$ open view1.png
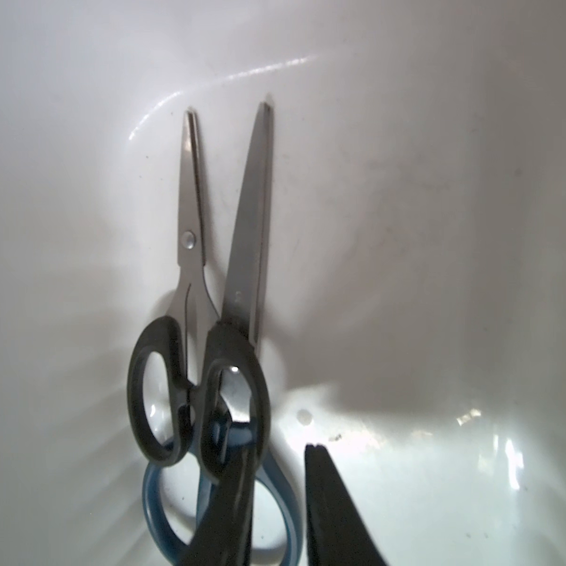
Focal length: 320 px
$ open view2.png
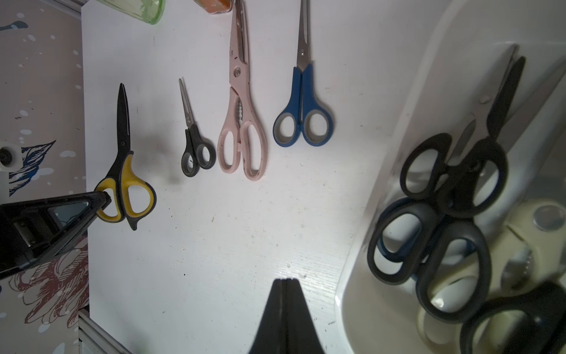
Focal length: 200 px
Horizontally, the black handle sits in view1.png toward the left.
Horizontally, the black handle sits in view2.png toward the right.
